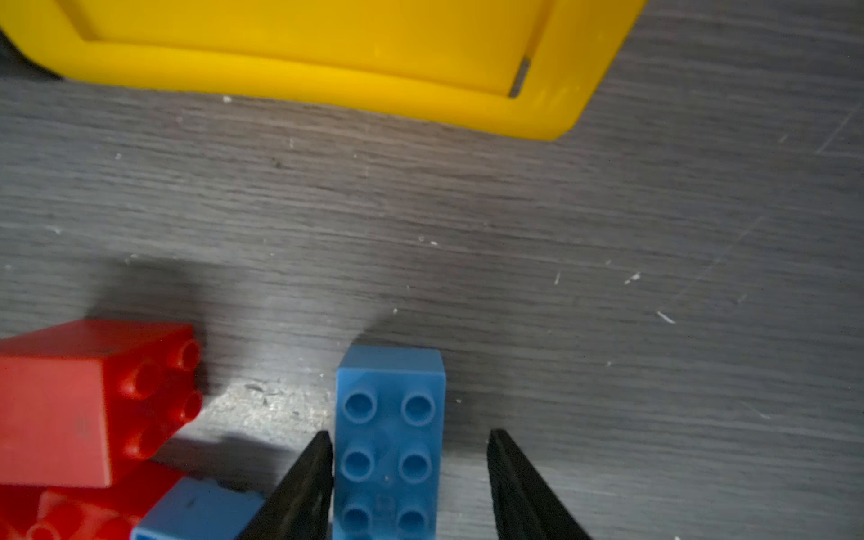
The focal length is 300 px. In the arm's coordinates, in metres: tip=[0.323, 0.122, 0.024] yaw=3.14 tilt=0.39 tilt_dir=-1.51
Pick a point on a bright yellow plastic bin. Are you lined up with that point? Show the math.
Bright yellow plastic bin: at (499, 66)
Spot straight below the gripper: (420, 444)
Offset right in the image ≈ 0.016 m
Offset up in the image ≈ 0.091 m
Image right, in the arm's axes = (cos(yaw), sin(yaw)) = (cos(3.14), sin(3.14)) = (-1.000, 0.002)
Image up, in the arm's axes = (-sin(yaw), cos(yaw)) = (-0.002, -1.000)
Move = offset right × image right + offset up × image up = 0.016 × (-1.000, 0.002) + 0.091 × (-0.002, -1.000) = (-0.016, -0.091) m
New position = tip + move = (0.323, 0.122) + (-0.016, -0.091) = (0.307, 0.031) m
Distance to move = √((-0.016)² + (-0.091)²) = 0.092 m
Lined up (within 0.02 m)? 0.092 ≥ 0.02, so no
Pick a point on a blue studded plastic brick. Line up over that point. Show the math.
Blue studded plastic brick: at (391, 381)
Spot straight below the gripper: (420, 444)
Offset right in the image ≈ -0.008 m
Offset up in the image ≈ 0.023 m
Image right, in the arm's axes = (cos(yaw), sin(yaw)) = (cos(3.14), sin(3.14)) = (-1.000, 0.002)
Image up, in the arm's axes = (-sin(yaw), cos(yaw)) = (-0.002, -1.000)
Move = offset right × image right + offset up × image up = -0.008 × (-1.000, 0.002) + 0.023 × (-0.002, -1.000) = (0.008, -0.023) m
New position = tip + move = (0.323, 0.122) + (0.008, -0.023) = (0.331, 0.099) m
Distance to move = √(0.008² + (-0.023)²) = 0.024 m
Lined up already (within 0.02 m)? 0.024 ≥ 0.02, so no
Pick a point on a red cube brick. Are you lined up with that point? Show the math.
Red cube brick: at (97, 381)
Spot straight below the gripper: (420, 444)
Offset right in the image ≈ -0.079 m
Offset up in the image ≈ 0.027 m
Image right, in the arm's axes = (cos(yaw), sin(yaw)) = (cos(3.14), sin(3.14)) = (-1.000, 0.002)
Image up, in the arm's axes = (-sin(yaw), cos(yaw)) = (-0.002, -1.000)
Move = offset right × image right + offset up × image up = -0.079 × (-1.000, 0.002) + 0.027 × (-0.002, -1.000) = (0.079, -0.027) m
New position = tip + move = (0.323, 0.122) + (0.079, -0.027) = (0.402, 0.095) m
Distance to move = √(0.079² + (-0.027)²) = 0.083 m
Lined up (within 0.02 m)? 0.083 ≥ 0.02, so no
